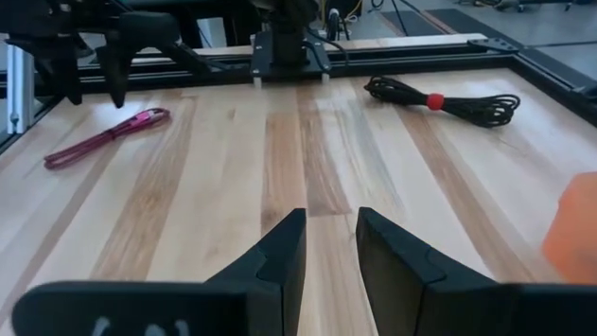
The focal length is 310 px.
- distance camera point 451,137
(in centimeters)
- 35.6 cm
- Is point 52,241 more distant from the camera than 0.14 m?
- Yes
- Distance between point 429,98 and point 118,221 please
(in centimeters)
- 37.4 cm
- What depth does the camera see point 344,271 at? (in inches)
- 9.1 in
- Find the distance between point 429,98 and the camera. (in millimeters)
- 389 mm
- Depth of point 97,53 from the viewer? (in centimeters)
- 31.0 cm
